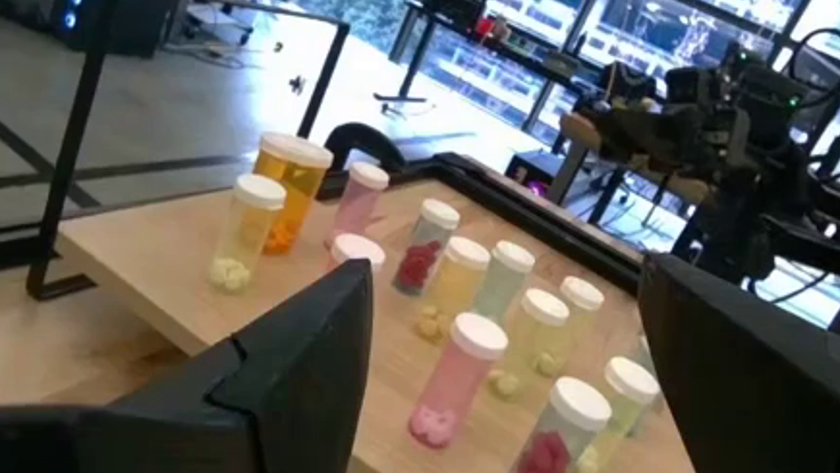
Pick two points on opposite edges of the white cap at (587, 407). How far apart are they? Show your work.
Actual size ≈ 2.7 cm
Edge pixels: (553, 390), (608, 418)
Size in pixels = √((608 − 553)² + (418 − 390)²) = 62 px
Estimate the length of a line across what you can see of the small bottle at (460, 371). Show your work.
Actual size ≈ 6.6 cm
Edge pixels: (425, 442), (486, 320)
Size in pixels = √((486 − 425)² + (442 − 320)²) = 136 px
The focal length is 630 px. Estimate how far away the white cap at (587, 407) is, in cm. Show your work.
Depth = focal length × actual size ÷ size in pixels = 630 × 2.7 ÷ 62 = 27.4 cm
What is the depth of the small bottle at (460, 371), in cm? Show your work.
Depth = focal length × actual size ÷ size in pixels = 630 × 6.6 ÷ 136 = 30.6 cm
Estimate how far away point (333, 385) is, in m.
0.08
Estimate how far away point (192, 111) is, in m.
2.93
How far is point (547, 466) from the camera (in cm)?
27.1
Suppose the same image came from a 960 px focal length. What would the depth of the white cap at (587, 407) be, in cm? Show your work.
Depth = focal length × actual size ÷ size in pixels = 960 × 2.7 ÷ 62 = 41.8 cm
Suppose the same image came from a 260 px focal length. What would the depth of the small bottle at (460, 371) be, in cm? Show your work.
Depth = focal length × actual size ÷ size in pixels = 260 × 6.6 ÷ 136 = 12.6 cm
